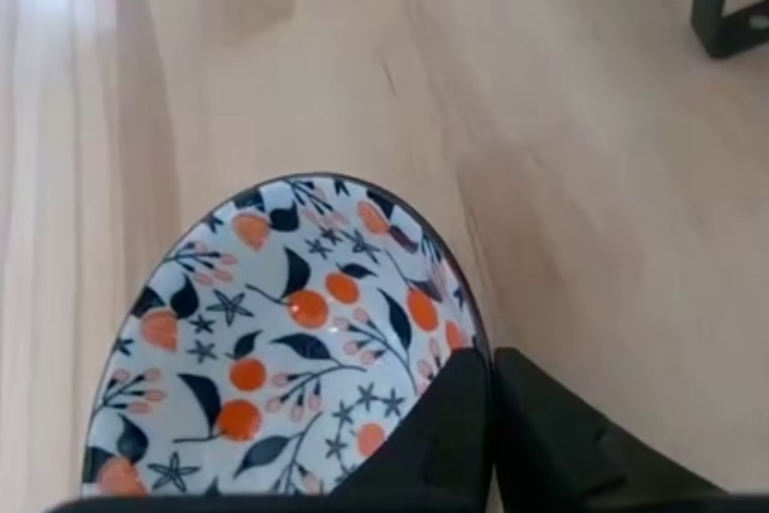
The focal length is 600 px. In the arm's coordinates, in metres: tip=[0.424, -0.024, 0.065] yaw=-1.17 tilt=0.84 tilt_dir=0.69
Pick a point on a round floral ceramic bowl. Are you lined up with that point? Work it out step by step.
Round floral ceramic bowl: at (303, 316)
Where the gripper would land if lowered straight down: (549, 445)
Error right in the picture: about -0.054 m
Error up in the picture: about 0.028 m
Picture right, in the arm's axes = (cos(yaw), sin(yaw)) = (cos(-1.17), sin(-1.17)) = (0.390, -0.921)
Picture up, in the arm's axes = (-sin(yaw), cos(yaw)) = (0.921, 0.390)
Move = error right * picture right + error up * picture up = -0.054 * (0.390, -0.921) + 0.028 * (0.921, 0.390) = (0.005, 0.061) m
Goal = tip + move = (0.424, -0.024) + (0.005, 0.061) = (0.429, 0.037) m
Distance to move = sqrt(0.005^2 + 0.061^2) = 0.061 m
Lined up (within 0.02 m)? 0.061 >= 0.02, so no
